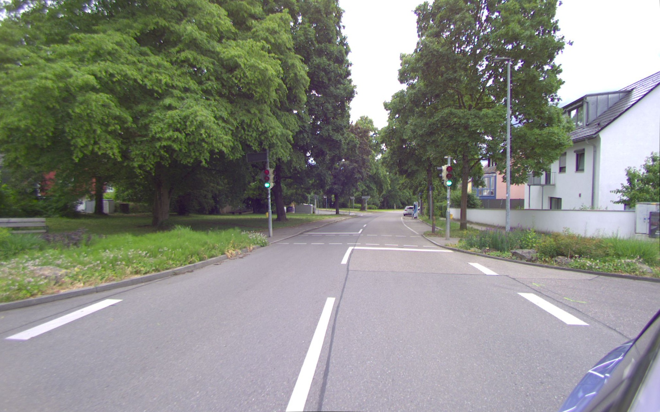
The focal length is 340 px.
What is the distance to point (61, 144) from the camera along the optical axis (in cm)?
1254

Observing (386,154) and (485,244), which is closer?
(485,244)

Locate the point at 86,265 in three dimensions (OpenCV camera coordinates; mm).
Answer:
(-4082, 1036, 5823)

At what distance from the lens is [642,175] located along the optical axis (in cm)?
1496

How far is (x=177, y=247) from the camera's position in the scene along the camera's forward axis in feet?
24.7

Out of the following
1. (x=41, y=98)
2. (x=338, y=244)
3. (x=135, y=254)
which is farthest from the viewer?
(x=338, y=244)

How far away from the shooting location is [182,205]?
35108mm

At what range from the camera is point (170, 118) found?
1037 centimetres

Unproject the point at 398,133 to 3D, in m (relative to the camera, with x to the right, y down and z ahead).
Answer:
(6.52, -5.89, 30.53)

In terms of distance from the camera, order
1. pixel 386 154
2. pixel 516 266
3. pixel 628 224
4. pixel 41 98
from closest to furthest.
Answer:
pixel 516 266 < pixel 41 98 < pixel 628 224 < pixel 386 154

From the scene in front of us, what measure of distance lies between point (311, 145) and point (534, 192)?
2124cm

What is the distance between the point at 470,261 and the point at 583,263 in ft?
7.76

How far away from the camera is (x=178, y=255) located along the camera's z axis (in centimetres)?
732

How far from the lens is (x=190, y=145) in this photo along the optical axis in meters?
11.0

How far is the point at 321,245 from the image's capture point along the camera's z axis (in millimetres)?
11877

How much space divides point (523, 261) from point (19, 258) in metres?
11.0

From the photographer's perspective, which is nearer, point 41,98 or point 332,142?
point 41,98

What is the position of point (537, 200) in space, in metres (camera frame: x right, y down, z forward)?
(18.04, -0.10, 29.07)

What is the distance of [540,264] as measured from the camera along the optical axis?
8.25 meters

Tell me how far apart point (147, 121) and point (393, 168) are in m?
24.5

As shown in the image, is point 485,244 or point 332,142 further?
point 332,142

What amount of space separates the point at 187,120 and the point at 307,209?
45.5m

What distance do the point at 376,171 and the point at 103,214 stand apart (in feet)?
173
